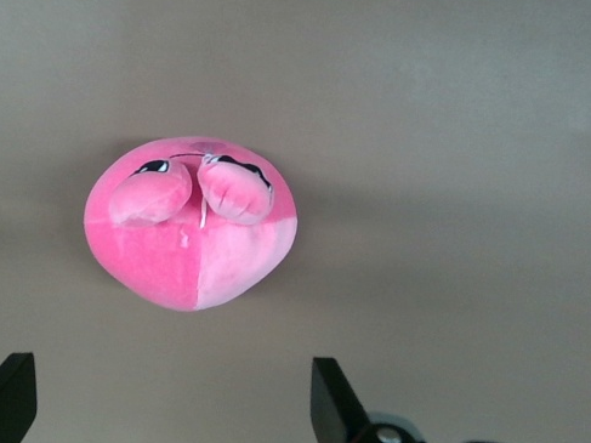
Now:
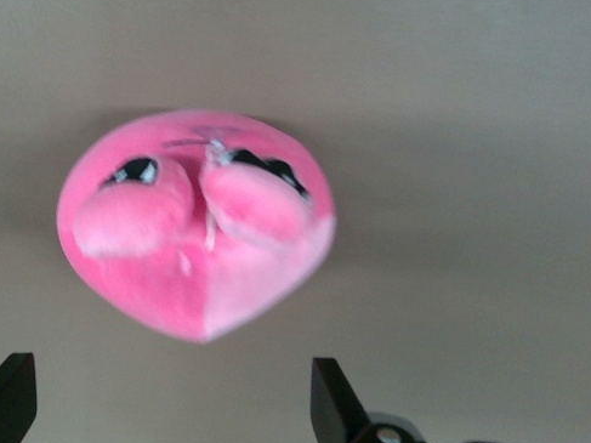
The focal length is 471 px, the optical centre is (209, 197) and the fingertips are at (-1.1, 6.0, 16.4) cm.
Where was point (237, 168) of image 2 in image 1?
[222, 163]
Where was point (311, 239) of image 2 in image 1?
[277, 229]
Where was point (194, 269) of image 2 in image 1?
[191, 243]
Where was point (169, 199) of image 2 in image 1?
[178, 182]
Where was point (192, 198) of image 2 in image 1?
[191, 188]
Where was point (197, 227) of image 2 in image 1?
[194, 213]
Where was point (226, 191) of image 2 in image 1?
[214, 177]
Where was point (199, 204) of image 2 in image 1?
[196, 195]
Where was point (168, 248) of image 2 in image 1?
[173, 225]
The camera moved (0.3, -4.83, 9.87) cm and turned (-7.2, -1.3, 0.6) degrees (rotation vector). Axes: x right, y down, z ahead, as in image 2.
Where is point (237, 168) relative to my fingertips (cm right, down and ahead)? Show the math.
In image 1: (222, 163)
Lens distortion: small
With the camera's turn undone = (222, 163) rotated by (7.2, 1.3, -0.6) degrees = (232, 102)
Parallax in y = 102 - 168 = -66 px
Pixels from centre = 102 - 197 = -95 px
Depth = (focal length · move down - pixels from centre · move ahead) / parallax = (471 · (-4.83) - (-95) · 9.87) / (-66) = (-2274.93 - (-937.65)) / (-66) = -1337.28 / (-66) = 20.3 cm
Right of the camera = (x - centre x) · depth / focal length = (237 - 209) · 20.3 / 471 = 1.2 cm
Down from the camera = (y - centre y) · depth / focal length = (168 - 197) · 20.3 / 471 = -1.2 cm
From the fingertips = (right, down, depth) - fingertips = (1.2, -1.2, 20.3) - (-1.1, 6.0, 16.4) = (2.3, -7.2, 3.9) cm
Between the fingers? no
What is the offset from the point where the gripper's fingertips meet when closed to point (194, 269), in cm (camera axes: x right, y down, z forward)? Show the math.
In image 1: (191, 243)
Lens distortion: small
With the camera's turn undone = (191, 243) rotated by (7.2, 1.3, -0.6) degrees = (202, 184)
Parallax in y = 184 - 269 = -85 px
Pixels from centre = 184 - 197 = -13 px
Depth = (focal length · move down - pixels from centre · move ahead) / parallax = (471 · (-4.83) - (-13) · 9.87) / (-85) = (-2274.93 - (-128.31)) / (-85) = -2146.62 / (-85) = 25.3 cm
Right of the camera = (x - centre x) · depth / focal length = (194 - 209) · 25.3 / 471 = -0.8 cm
Down from the camera = (y - centre y) · depth / focal length = (269 - 197) · 25.3 / 471 = 3.9 cm
From the fingertips = (right, down, depth) - fingertips = (-0.8, 3.9, 25.3) - (-1.1, 6.0, 16.4) = (0.3, -2.1, 8.9) cm
Between the fingers? no
